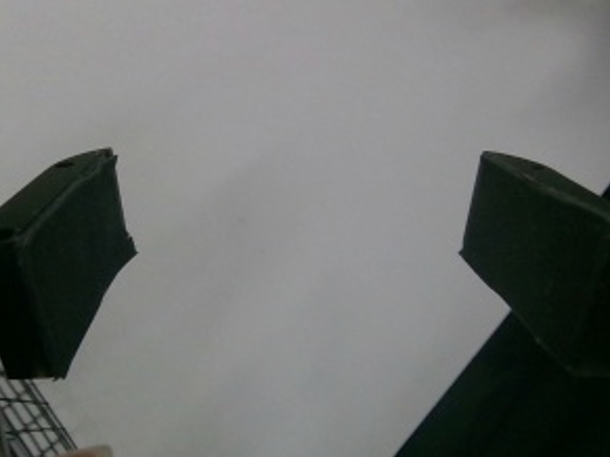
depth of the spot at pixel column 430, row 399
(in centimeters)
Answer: 23 centimeters.
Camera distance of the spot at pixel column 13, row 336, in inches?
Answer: 3 inches.
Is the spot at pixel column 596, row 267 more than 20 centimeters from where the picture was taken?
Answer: No.
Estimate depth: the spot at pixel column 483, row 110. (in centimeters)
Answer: 31 centimeters.
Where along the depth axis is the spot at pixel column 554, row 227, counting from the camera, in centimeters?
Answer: 8 centimeters.
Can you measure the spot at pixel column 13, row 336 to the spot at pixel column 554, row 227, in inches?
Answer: 4 inches.
